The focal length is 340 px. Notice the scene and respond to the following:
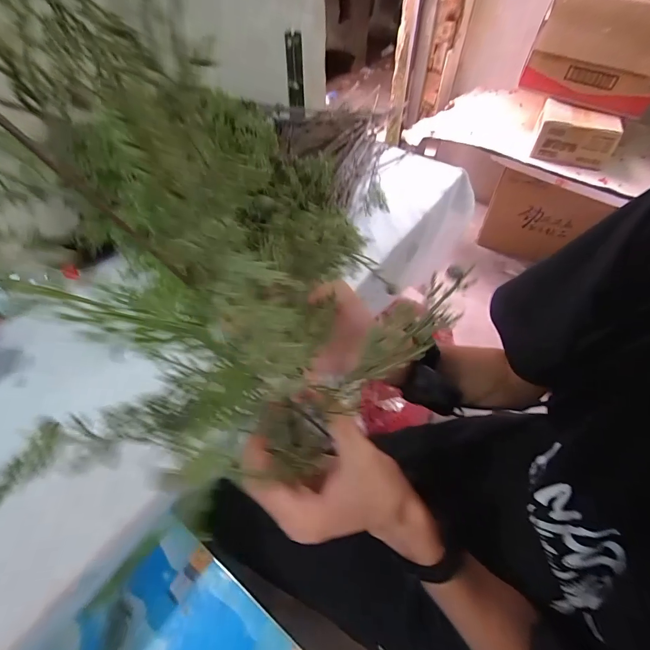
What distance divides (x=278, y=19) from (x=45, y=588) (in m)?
1.08

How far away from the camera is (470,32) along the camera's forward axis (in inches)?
53.69

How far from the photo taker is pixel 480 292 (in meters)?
1.46

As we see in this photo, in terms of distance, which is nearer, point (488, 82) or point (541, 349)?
point (541, 349)

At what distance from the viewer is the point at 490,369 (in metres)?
0.40

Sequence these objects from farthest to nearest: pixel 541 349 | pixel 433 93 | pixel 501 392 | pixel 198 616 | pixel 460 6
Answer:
pixel 433 93 > pixel 460 6 > pixel 198 616 > pixel 501 392 > pixel 541 349

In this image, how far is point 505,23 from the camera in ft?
4.49

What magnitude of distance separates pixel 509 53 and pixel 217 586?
2.05 metres

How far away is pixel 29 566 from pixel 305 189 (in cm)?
65.5

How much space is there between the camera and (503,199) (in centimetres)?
140.4

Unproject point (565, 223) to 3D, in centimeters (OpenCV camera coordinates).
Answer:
(97.8, -41.3, 138.3)

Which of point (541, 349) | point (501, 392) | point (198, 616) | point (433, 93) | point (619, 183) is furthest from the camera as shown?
point (433, 93)

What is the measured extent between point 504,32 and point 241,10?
1.24 meters

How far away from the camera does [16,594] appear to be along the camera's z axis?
365 mm

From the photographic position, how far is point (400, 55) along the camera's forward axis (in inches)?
67.01

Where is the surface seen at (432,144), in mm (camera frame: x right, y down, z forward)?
(415, -702, 1320)

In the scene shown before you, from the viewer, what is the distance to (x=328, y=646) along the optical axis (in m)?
0.87

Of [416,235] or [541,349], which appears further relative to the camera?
[416,235]

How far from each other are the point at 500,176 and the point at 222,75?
1071mm

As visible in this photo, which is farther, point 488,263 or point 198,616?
point 488,263

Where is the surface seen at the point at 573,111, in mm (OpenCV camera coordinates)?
(809, -696, 1109)

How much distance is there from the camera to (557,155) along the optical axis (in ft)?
3.66

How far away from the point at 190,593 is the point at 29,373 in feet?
1.30
